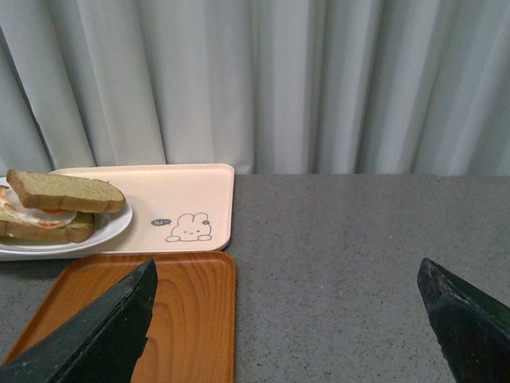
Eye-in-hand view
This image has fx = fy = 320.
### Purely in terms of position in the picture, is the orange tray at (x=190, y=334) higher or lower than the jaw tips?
lower

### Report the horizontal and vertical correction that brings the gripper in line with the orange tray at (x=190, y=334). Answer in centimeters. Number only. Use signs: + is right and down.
[-7.8, +22.6]

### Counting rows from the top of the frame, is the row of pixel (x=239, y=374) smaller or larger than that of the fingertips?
larger

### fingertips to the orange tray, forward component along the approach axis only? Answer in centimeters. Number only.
13.9

